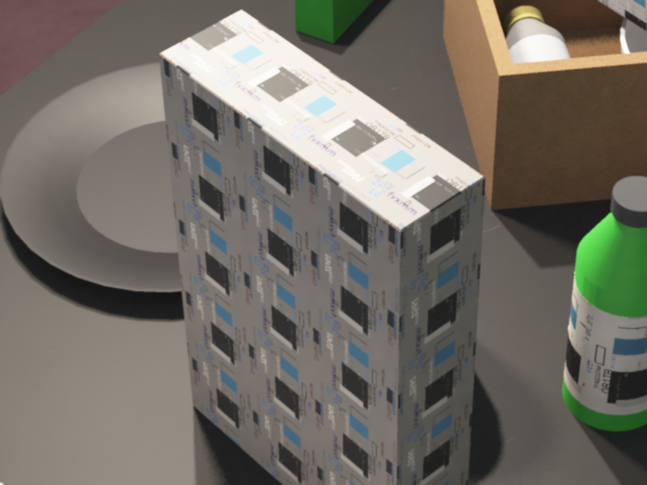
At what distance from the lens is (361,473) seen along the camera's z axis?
3.447 ft

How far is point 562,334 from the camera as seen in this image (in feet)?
4.030

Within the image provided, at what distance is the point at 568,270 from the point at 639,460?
0.552 feet

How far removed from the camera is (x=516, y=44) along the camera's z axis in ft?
4.511

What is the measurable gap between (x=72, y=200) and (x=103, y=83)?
11.6 cm

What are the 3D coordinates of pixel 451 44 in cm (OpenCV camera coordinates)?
(9.7, -14.9, 142.1)

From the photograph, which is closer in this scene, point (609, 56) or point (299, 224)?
point (299, 224)

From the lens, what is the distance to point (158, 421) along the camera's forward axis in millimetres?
1180

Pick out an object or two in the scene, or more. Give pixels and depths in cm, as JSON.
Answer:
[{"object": "box", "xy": [320, 266], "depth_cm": 97.0}]

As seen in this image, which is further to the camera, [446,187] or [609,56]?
[609,56]

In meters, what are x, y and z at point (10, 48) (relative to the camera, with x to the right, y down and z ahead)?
(-0.440, -0.273, 2.648)

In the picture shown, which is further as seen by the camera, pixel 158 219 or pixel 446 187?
pixel 158 219

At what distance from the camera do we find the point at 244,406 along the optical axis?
1129 millimetres

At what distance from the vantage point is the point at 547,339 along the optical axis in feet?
4.021

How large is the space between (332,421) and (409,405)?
0.238ft

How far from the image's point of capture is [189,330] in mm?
1136

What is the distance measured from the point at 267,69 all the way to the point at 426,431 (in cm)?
21.3

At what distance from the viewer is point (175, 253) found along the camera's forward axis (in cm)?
128.3
